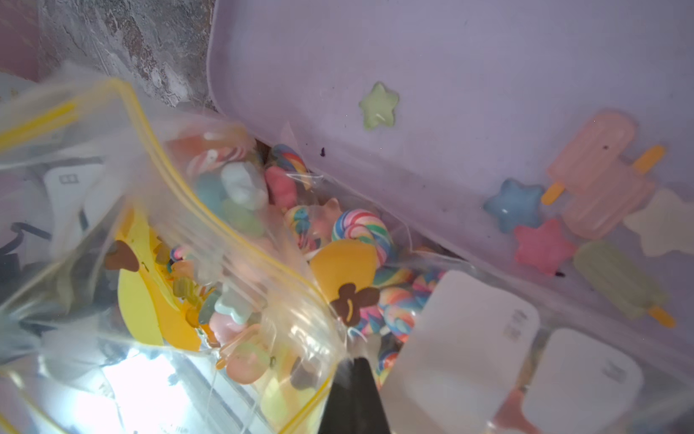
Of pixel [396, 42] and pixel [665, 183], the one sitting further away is pixel [396, 42].
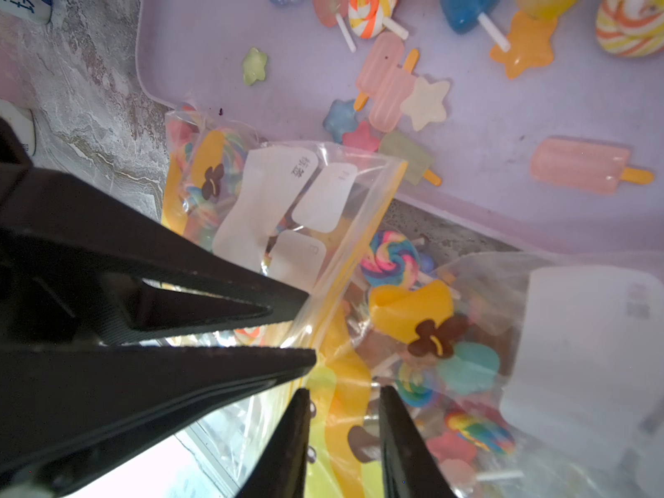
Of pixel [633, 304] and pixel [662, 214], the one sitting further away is pixel [662, 214].
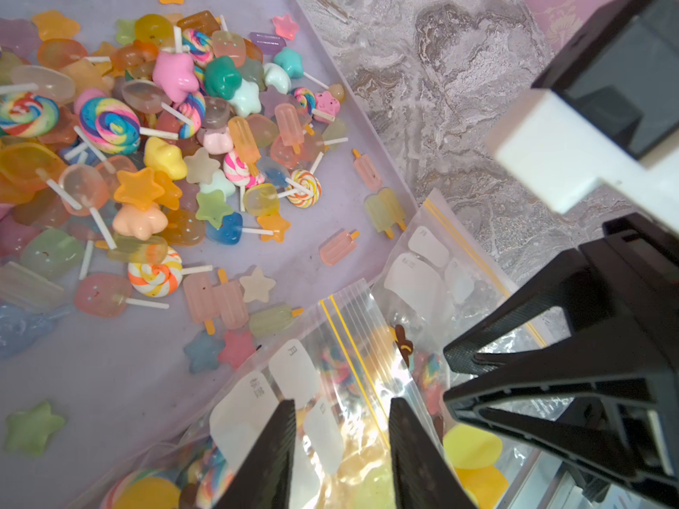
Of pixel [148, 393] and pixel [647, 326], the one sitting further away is pixel [148, 393].
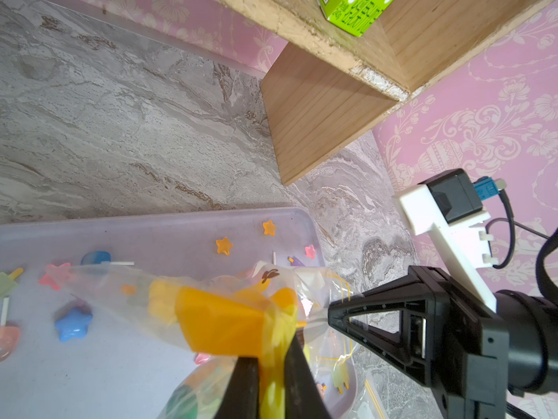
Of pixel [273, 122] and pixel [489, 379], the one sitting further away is pixel [273, 122].
